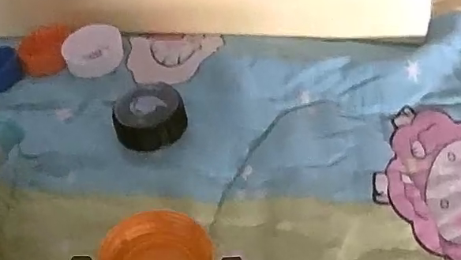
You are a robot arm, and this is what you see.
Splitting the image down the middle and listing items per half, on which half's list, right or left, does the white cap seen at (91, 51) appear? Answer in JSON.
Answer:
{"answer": "left"}
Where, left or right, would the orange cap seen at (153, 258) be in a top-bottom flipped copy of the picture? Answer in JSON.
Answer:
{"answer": "left"}
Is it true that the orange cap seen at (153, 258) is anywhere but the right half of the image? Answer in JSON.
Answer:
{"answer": "yes"}
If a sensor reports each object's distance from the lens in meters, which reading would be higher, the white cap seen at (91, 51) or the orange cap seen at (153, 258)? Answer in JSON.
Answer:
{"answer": "the white cap"}
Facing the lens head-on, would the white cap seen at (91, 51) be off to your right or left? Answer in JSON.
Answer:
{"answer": "right"}
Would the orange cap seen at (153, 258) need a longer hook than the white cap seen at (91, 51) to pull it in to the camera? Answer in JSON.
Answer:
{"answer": "no"}
